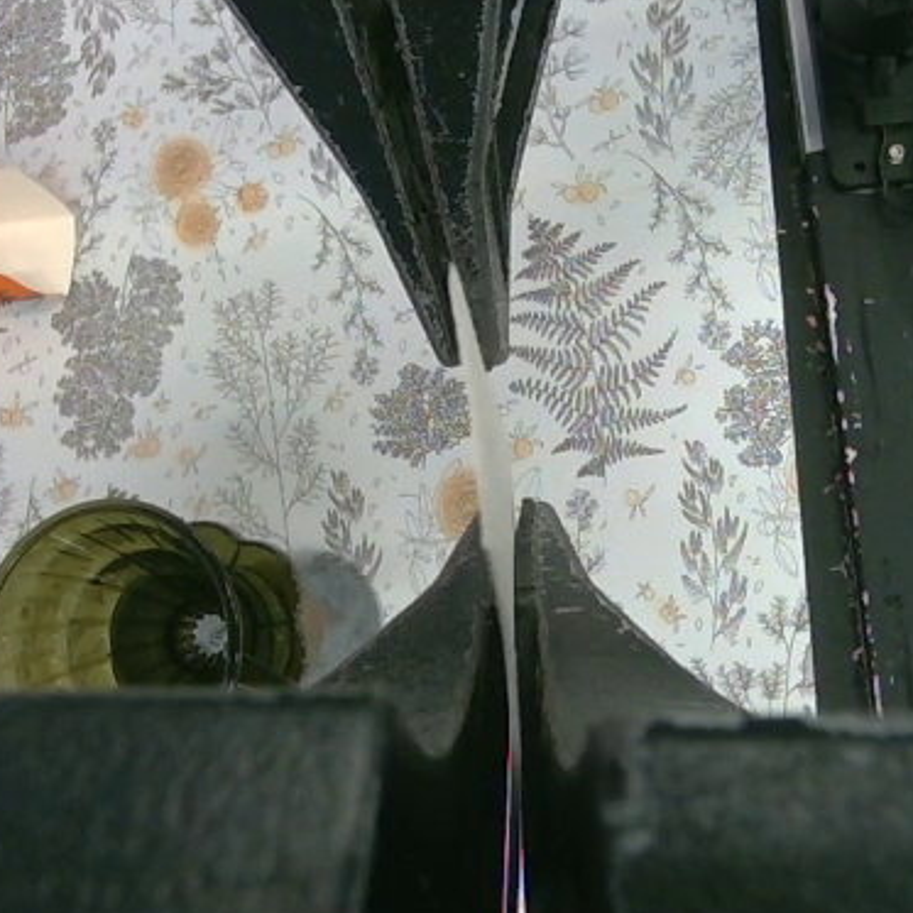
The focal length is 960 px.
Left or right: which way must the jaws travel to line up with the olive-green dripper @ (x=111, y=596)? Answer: left
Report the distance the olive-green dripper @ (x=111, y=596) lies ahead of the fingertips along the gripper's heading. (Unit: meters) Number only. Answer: 0.11
